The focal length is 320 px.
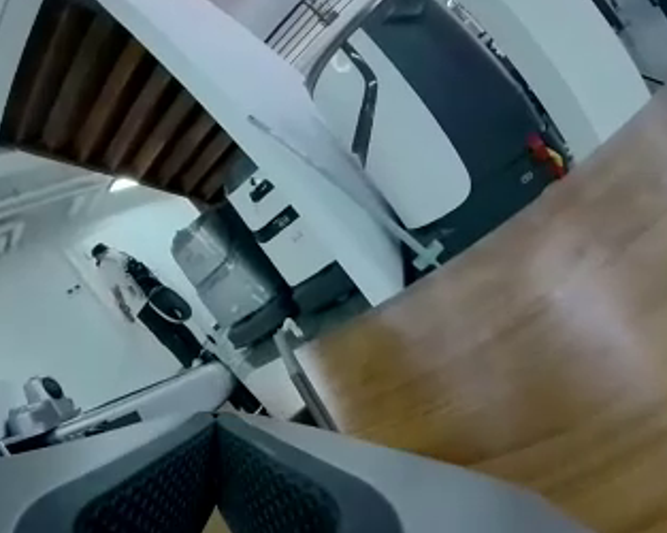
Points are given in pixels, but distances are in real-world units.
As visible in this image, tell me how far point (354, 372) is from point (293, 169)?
85.5cm

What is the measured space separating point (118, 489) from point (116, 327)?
3554mm

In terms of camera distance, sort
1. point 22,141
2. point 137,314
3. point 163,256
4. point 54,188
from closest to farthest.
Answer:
point 22,141 → point 54,188 → point 137,314 → point 163,256

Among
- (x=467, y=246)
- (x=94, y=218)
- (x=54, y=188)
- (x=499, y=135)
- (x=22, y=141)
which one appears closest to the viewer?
(x=499, y=135)

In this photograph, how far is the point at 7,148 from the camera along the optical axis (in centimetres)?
139.7

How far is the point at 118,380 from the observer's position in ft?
8.474

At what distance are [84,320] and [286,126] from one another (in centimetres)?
281.5

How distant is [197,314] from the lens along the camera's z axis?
10.451ft

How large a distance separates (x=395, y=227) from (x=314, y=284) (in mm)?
949

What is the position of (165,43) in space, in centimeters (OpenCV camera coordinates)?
(-58.7, -87.4, 96.2)

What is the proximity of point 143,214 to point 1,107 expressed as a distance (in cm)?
267.5

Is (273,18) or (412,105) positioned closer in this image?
(412,105)

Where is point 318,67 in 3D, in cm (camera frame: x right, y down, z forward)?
(-1.8, -80.0, 120.1)

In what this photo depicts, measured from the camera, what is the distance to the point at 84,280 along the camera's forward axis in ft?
8.905

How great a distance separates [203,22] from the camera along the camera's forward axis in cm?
158.3

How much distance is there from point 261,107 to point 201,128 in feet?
4.614

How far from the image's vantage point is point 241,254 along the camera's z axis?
222.3cm

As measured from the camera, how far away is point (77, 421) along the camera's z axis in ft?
0.382

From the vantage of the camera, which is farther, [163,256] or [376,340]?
[163,256]

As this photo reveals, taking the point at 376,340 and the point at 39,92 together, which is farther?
the point at 39,92

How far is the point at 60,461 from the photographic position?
5.6cm

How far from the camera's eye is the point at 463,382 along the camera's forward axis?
1.016ft

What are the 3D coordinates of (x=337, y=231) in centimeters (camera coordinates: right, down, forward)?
(1.8, -12.5, 118.7)
